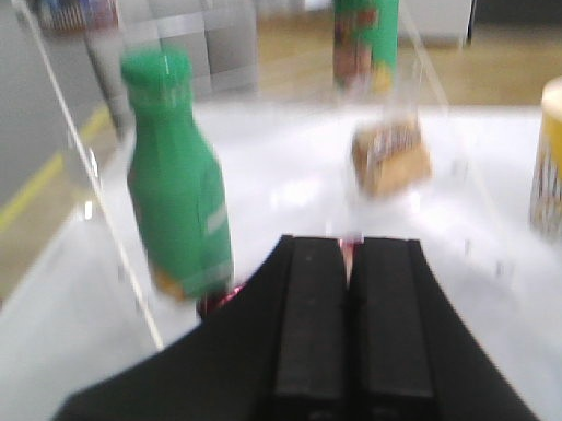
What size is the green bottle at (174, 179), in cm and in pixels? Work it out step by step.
True size ≈ 18.8 cm
Opposite edges: (145, 49), (201, 294)
Size in the image = √((201 - 145)² + (294 - 49)²) = 251 px
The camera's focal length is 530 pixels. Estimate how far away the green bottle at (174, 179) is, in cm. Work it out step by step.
Distance from the camera = focal length · true size / size in the image = 530 · 18.8 / 251 = 39.7 cm
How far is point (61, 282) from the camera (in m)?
0.581
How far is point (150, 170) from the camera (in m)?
0.363
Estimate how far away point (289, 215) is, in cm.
68.5
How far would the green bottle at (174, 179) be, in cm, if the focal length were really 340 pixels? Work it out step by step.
Distance from the camera = focal length · true size / size in the image = 340 · 18.8 / 251 = 25.5 cm
